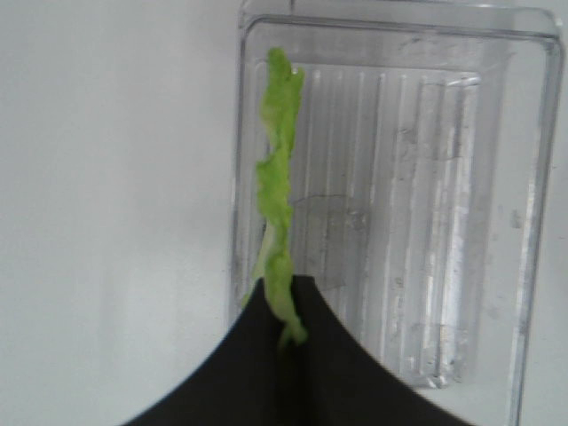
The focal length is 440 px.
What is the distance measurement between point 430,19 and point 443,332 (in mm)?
166

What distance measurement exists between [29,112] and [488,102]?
0.229 m

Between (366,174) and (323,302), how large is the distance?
0.138 metres

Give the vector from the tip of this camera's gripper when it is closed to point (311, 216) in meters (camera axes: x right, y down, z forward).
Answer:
(0.016, -0.020, 0.109)

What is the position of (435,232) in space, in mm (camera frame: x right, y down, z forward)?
(82, 21, 237)

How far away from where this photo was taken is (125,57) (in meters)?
0.211

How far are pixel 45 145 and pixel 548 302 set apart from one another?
27.8 cm

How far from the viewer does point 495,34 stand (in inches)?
7.20

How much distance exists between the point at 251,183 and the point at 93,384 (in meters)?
0.130

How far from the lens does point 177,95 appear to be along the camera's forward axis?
8.49 inches

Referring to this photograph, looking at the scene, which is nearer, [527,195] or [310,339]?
[310,339]

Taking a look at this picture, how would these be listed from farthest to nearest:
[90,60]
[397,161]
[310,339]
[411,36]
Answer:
[397,161]
[90,60]
[411,36]
[310,339]

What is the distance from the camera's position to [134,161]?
0.217m

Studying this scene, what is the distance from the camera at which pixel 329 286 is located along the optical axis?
0.767 ft

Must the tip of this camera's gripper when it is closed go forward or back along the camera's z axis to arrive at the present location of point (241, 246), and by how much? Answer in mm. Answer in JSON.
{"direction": "forward", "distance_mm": 106}

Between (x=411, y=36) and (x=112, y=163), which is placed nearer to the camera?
(x=411, y=36)

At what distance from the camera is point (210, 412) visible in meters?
0.062

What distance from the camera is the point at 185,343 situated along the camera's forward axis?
8.98 inches

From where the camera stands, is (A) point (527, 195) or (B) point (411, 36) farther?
(A) point (527, 195)

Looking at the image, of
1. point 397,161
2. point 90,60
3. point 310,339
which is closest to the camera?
point 310,339

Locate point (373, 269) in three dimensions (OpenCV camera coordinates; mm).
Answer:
(49, 41, 235)

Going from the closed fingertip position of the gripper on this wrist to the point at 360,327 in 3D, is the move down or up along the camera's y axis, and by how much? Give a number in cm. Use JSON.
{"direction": "down", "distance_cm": 4.1}

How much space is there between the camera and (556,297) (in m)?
0.248

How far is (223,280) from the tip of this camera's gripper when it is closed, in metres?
0.111

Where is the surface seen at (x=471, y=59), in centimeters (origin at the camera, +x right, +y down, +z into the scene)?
(9.7, -6.9, 22.6)

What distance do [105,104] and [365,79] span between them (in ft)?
0.424

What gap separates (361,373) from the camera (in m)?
0.073
